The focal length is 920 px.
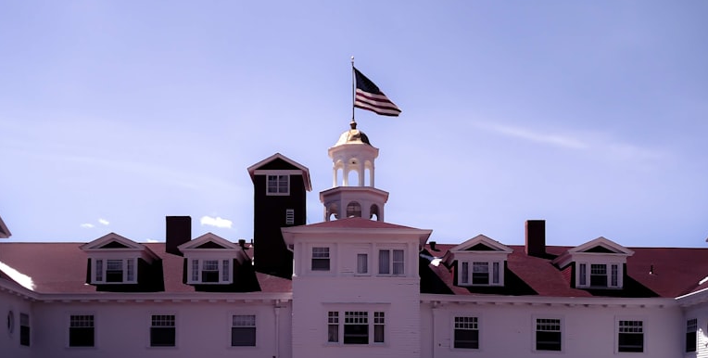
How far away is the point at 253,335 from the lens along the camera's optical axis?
43.7m

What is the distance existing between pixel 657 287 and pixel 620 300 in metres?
2.82

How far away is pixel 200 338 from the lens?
4358 centimetres

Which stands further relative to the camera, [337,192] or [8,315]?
[337,192]

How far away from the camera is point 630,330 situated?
44002mm

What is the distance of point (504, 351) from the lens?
143 feet

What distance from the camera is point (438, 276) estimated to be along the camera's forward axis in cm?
4534

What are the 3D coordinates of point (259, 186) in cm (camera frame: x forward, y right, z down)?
(4752, -486, 41)

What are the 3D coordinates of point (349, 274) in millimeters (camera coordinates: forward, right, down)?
(42205, -192, 4413)

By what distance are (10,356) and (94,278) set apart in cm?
597

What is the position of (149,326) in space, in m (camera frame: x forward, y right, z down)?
(43.63, -9.72, 7.03)

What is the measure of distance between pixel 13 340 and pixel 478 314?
2133 cm

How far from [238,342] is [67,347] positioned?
8.13 metres

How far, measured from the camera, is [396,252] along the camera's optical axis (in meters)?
42.5

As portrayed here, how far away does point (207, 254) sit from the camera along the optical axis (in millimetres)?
44654

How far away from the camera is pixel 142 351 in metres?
43.4

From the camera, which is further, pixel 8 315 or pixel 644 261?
pixel 644 261

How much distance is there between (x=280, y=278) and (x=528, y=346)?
12.5 m

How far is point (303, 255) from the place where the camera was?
139 feet

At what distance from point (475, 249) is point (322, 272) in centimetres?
790
